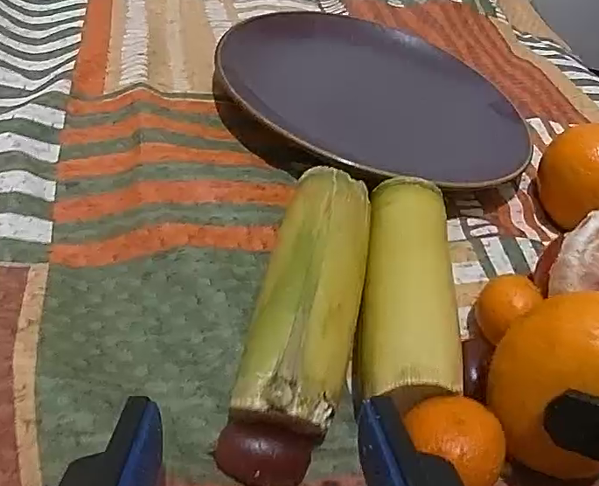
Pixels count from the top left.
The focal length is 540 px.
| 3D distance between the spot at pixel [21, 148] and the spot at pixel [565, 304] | 238 millimetres |
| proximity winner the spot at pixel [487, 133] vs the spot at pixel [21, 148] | the spot at pixel [21, 148] |
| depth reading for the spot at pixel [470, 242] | 251 millimetres |
